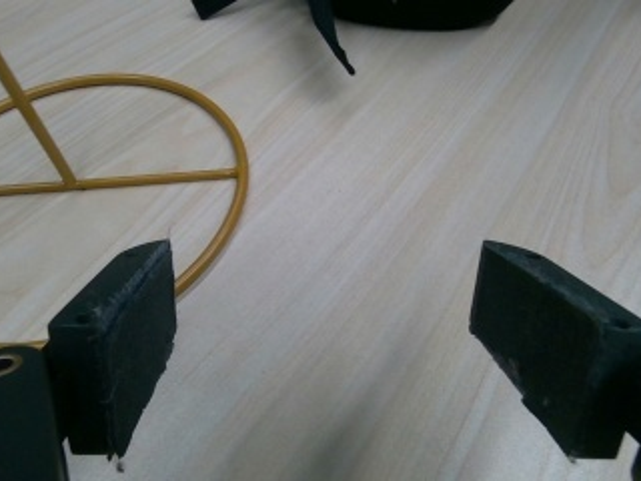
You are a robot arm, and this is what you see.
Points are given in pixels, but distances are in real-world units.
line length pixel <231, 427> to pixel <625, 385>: 10.4 cm.
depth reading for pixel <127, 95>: 22.3 cm.
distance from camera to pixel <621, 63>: 24.8 cm.
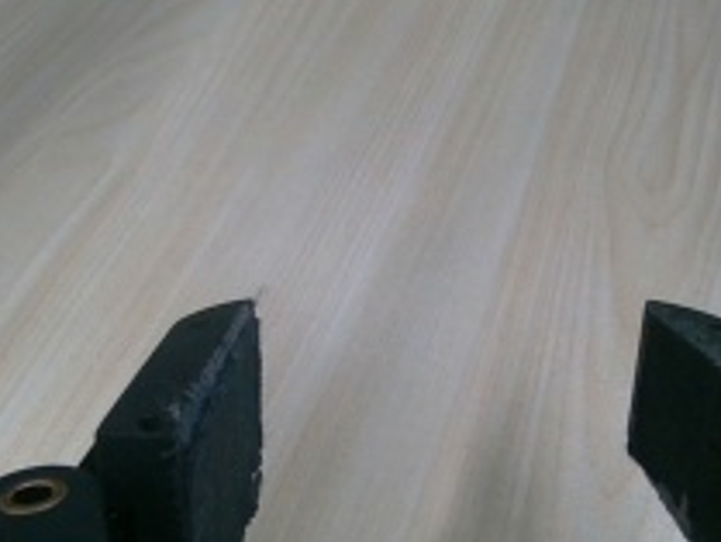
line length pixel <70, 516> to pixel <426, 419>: 11.4 cm.
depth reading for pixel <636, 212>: 20.7 cm.
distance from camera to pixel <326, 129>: 23.7 cm.
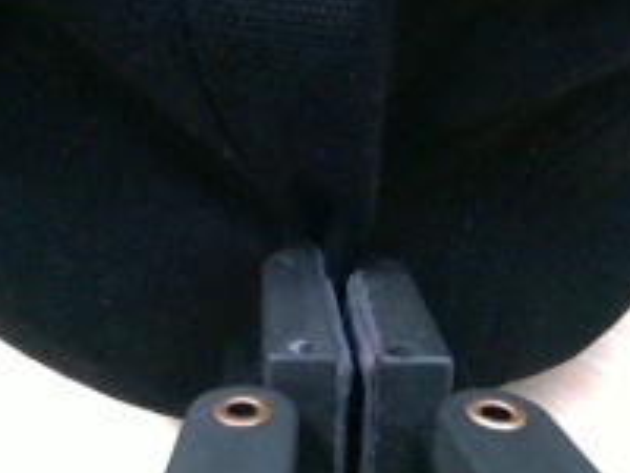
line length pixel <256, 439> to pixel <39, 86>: 5.2 cm.
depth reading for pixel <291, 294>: 8.9 cm.
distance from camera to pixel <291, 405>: 7.1 cm.
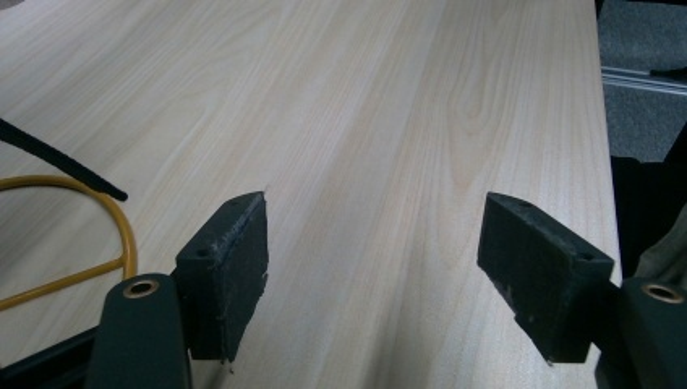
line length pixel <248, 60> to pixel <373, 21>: 9.9 cm.
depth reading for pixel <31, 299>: 15.5 cm.
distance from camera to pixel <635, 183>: 28.8 cm.
